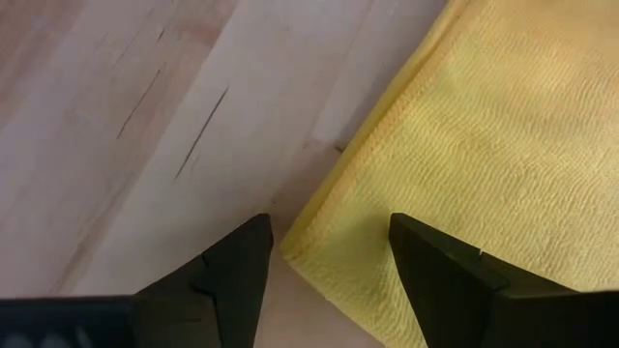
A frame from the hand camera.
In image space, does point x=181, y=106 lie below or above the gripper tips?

Above

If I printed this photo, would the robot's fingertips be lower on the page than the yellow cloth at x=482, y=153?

Yes

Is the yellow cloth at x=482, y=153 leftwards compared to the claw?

No

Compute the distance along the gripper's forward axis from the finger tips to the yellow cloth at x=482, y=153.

~1.9 centimeters

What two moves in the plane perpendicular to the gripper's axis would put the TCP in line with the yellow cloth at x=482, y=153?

Right 5.6 centimeters and up 2.1 centimeters

